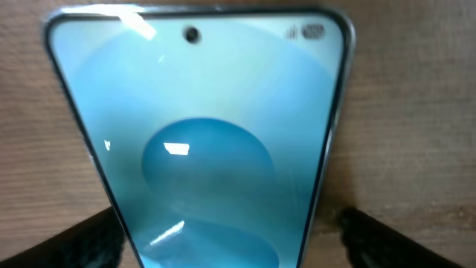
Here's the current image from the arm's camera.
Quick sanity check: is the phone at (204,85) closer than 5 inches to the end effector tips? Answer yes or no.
Yes.
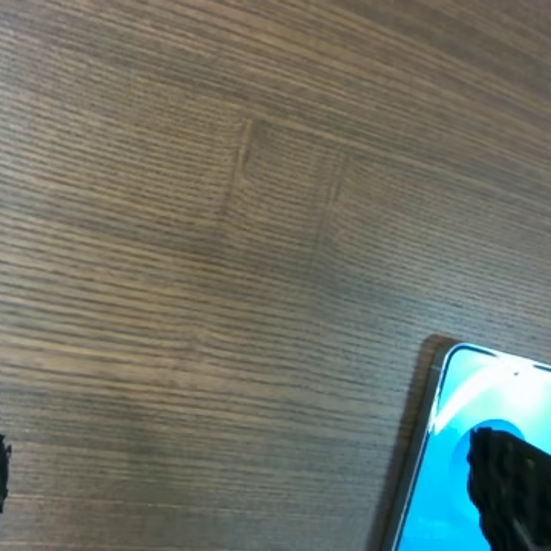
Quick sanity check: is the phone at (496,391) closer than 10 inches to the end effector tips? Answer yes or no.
Yes.
